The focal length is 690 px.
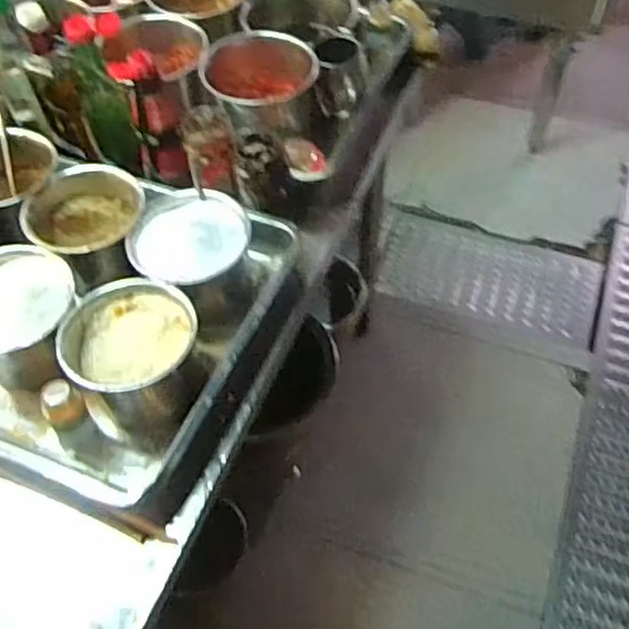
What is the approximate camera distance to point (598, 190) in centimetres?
185.1

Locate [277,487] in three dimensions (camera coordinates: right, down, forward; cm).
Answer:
(-6.7, 31.5, 124.7)

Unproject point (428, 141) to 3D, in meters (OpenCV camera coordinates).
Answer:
(0.325, -0.493, 1.963)

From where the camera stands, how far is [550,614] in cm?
128.7

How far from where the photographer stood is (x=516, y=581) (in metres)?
1.33

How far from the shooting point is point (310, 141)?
0.94 metres

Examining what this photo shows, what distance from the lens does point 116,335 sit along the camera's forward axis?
2.391 ft

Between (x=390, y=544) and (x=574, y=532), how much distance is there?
0.38 metres

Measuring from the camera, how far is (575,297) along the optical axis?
5.408 ft

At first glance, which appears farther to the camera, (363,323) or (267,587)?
(363,323)

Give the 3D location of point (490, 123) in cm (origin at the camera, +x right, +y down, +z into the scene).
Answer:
(49.9, -53.9, 193.9)

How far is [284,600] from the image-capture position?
51.56 inches

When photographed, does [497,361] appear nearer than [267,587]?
No

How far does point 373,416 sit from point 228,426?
32.36 inches

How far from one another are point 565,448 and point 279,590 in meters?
0.67

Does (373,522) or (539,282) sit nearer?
(373,522)

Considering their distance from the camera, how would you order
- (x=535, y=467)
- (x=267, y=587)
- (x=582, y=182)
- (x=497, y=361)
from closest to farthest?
1. (x=267, y=587)
2. (x=535, y=467)
3. (x=497, y=361)
4. (x=582, y=182)

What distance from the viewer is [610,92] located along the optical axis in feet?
6.53

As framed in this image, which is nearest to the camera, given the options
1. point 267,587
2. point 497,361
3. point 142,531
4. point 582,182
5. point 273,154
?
point 142,531

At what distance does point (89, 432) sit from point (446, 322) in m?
1.13

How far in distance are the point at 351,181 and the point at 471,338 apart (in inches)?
32.24

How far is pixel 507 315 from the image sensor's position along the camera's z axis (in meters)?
1.69

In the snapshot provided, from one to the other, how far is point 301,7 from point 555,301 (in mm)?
970
